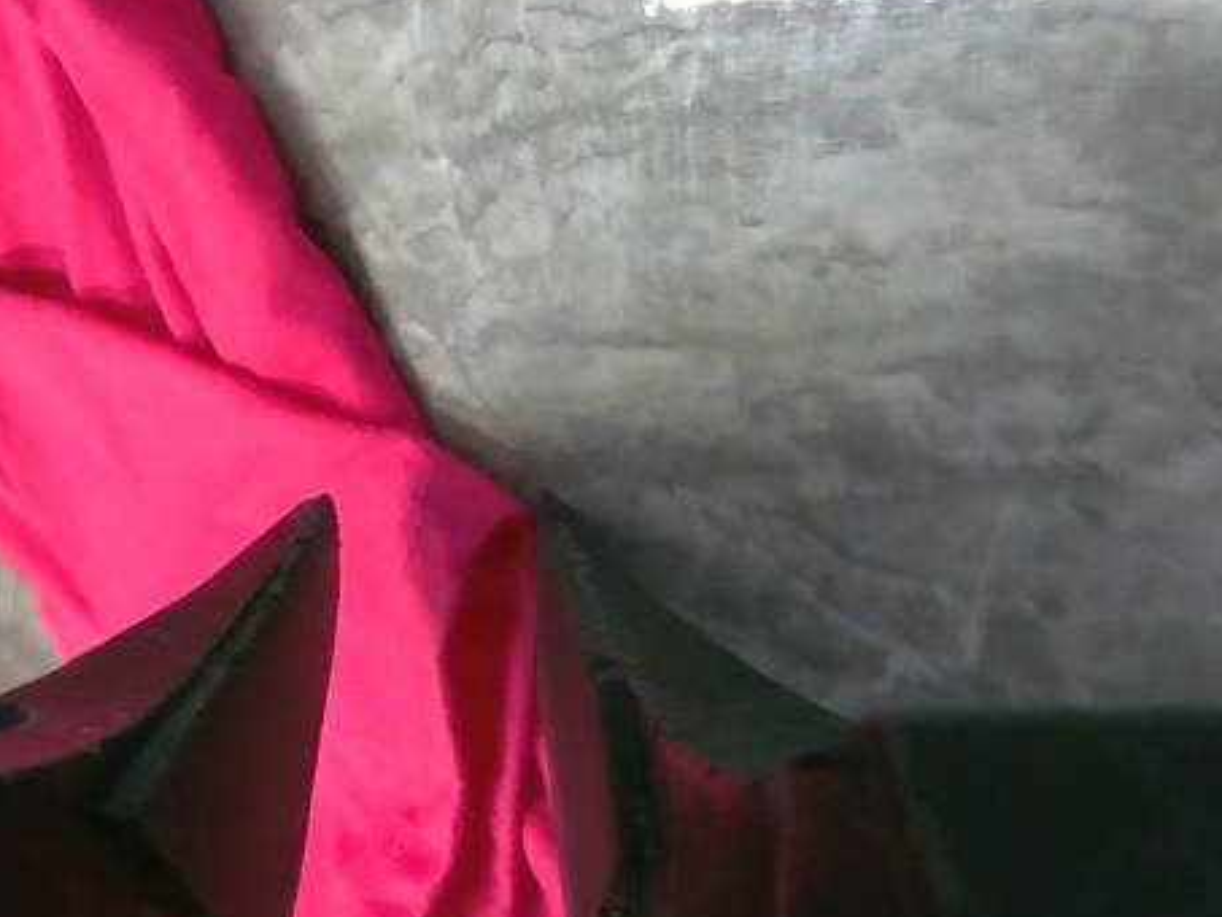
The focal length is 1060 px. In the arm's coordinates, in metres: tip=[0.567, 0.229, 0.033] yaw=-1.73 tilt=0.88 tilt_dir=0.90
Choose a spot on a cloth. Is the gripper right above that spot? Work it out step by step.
Cloth: at (147, 368)
Spot straight below the gripper: (474, 501)
Offset right in the picture ≈ -0.074 m
Offset up in the picture ≈ -0.001 m
Picture right, in the arm's axes = (cos(yaw), sin(yaw)) = (cos(-1.73), sin(-1.73)) = (-0.159, -0.987)
Picture up, in the arm's axes = (-sin(yaw), cos(yaw)) = (0.987, -0.159)
Move = offset right × picture right + offset up × picture up = -0.074 × (-0.159, -0.987) + (-0.001) × (0.987, -0.159) = (0.011, 0.073) m
Goal = tip + move = (0.567, 0.229) + (0.011, 0.073) = (0.578, 0.302) m
Distance to move = √(0.011² + 0.073²) = 0.074 m
Lined up (within 0.02 m)? 0.074 ≥ 0.02, so no
